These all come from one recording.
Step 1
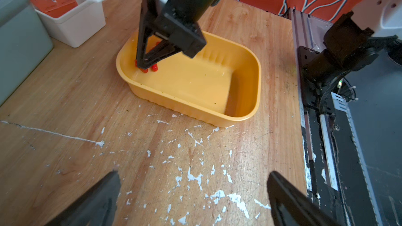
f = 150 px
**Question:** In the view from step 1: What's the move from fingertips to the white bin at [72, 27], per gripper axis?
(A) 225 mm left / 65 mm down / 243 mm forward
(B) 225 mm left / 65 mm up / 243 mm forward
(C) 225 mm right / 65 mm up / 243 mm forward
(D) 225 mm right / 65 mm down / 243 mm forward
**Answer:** (B) 225 mm left / 65 mm up / 243 mm forward

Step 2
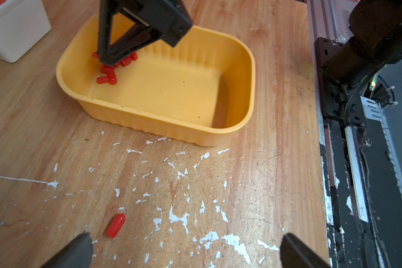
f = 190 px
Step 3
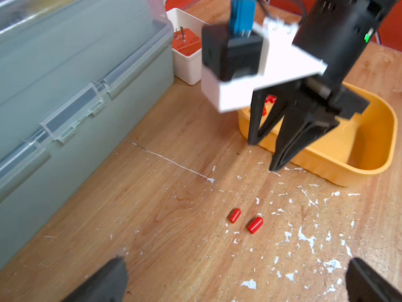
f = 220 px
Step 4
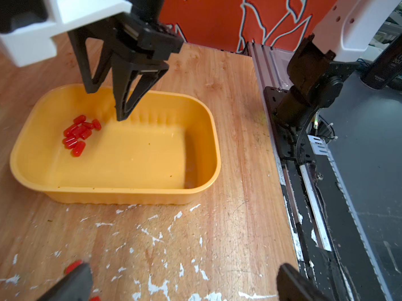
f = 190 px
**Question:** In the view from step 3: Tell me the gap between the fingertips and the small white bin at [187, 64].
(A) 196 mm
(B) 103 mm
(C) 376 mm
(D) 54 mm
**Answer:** (C) 376 mm

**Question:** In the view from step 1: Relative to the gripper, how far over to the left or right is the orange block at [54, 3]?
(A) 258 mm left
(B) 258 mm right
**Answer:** (A) 258 mm left

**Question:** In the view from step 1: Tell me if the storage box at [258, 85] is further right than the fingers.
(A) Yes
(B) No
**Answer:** (A) Yes

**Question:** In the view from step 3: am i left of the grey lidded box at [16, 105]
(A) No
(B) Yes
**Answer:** (A) No

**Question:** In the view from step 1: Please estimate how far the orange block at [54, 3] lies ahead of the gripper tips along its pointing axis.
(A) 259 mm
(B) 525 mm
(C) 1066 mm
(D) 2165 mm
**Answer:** (A) 259 mm

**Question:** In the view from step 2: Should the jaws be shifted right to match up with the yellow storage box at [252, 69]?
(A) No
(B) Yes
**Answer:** (B) Yes

